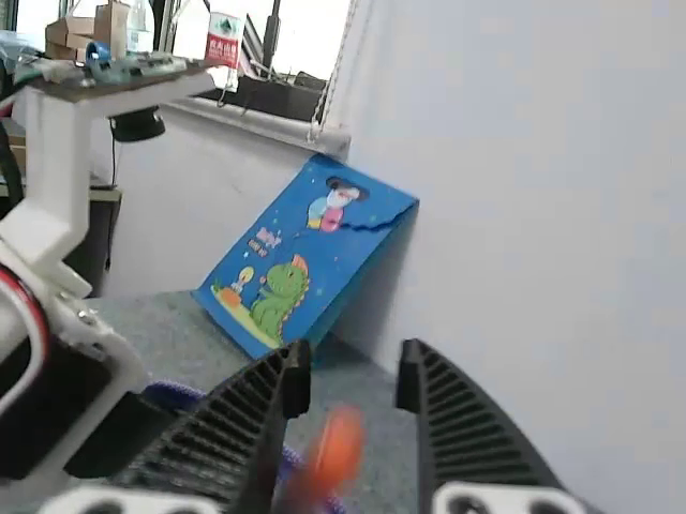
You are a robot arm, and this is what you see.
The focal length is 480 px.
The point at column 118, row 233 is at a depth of 114.2 cm.
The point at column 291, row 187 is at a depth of 65.2 cm.
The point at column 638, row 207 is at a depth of 40.8 cm.
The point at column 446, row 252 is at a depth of 53.4 cm.
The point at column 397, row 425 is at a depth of 49.3 cm.
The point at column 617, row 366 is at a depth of 42.1 cm.
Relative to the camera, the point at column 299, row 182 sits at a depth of 64.9 cm.
